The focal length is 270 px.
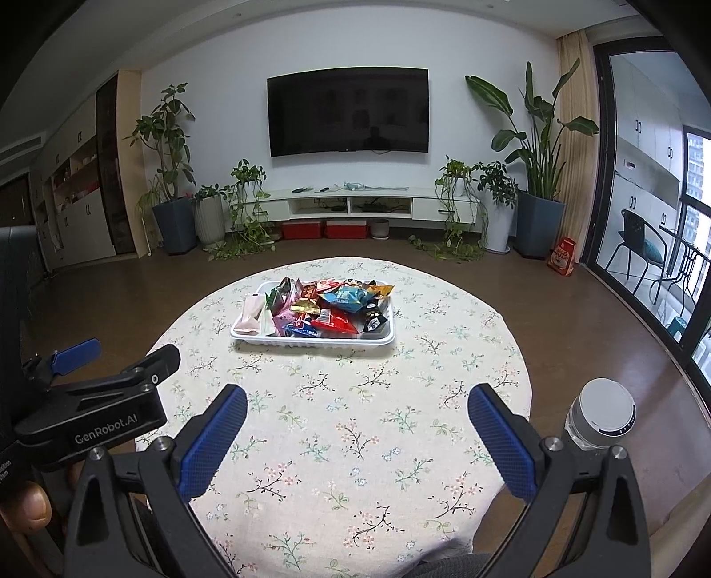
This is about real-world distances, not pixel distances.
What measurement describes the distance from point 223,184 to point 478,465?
254.1 cm

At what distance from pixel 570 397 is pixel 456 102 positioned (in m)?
2.19

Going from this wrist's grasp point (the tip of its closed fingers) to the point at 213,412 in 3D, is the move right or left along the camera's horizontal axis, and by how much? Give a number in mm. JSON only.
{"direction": "left", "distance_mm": 54}

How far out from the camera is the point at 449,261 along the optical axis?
6.128 ft

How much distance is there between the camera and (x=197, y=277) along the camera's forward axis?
179.9 cm

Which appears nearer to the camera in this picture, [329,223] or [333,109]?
[333,109]

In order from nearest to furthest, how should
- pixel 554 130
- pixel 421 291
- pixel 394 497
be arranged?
pixel 394 497, pixel 421 291, pixel 554 130

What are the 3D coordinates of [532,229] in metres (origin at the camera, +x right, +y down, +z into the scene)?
(1.481, -0.674, 1.886)

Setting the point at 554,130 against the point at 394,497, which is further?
the point at 554,130

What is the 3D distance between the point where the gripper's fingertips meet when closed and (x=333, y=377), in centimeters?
26.3

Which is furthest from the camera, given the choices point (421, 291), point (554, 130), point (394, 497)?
point (554, 130)

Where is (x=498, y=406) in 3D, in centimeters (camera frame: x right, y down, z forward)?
(5.4, 3.7, 9.0)

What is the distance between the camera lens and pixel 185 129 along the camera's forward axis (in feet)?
5.67

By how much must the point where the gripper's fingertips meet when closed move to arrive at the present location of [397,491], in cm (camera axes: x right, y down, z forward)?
(4.1, 15.1, 10.5)

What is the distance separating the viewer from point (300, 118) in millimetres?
1729

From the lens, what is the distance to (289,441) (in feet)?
0.95

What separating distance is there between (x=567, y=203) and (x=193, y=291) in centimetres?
319.4

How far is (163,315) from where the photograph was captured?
4.518 feet

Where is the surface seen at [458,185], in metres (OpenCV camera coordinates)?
(0.793, -0.963, 1.871)

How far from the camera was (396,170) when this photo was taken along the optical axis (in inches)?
79.08

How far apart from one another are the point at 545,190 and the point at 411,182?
120.1cm

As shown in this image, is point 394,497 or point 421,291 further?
point 421,291

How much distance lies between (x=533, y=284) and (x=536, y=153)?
1.13 metres

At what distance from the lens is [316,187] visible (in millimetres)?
2094

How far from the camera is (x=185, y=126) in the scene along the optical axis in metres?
1.72

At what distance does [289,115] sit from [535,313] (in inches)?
88.62

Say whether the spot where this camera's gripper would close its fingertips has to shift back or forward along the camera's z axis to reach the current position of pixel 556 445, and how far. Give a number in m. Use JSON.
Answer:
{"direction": "back", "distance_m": 0.066}
